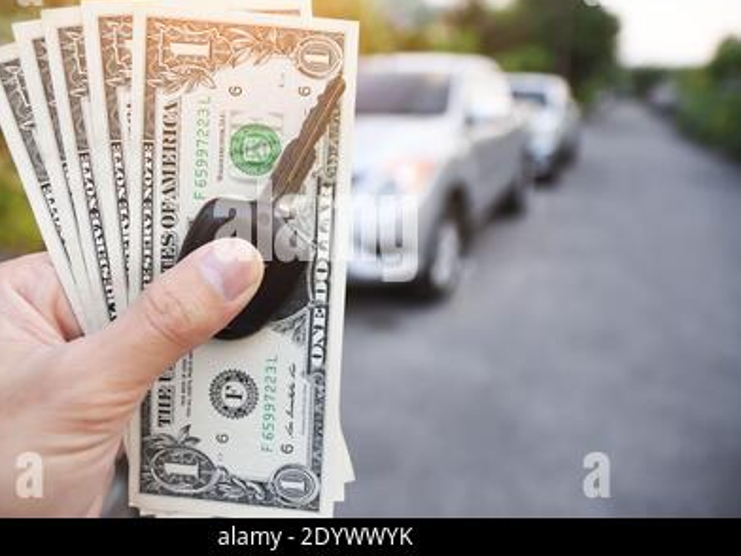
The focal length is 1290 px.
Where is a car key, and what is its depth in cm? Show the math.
Location: (269, 220)
Endpoints: (224, 339), (337, 76)
Apparent size = √((337 - 224)² + (339 - 76)²) = 286 px
Actual size ≈ 8.4 cm
Depth = focal length · actual size / apparent size = 1290 · 8.4 / 286 = 37.9 cm
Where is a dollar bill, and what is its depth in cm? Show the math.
Location: (290, 362)
Endpoints: (241, 17), (248, 513)
Apparent size = √((248 - 241)² + (513 - 17)²) = 496 px
Actual size ≈ 15.3 cm
Depth = focal length · actual size / apparent size = 1290 · 15.3 / 496 = 39.8 cm
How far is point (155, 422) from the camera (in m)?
0.413
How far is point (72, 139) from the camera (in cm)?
39.8
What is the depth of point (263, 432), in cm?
41.7
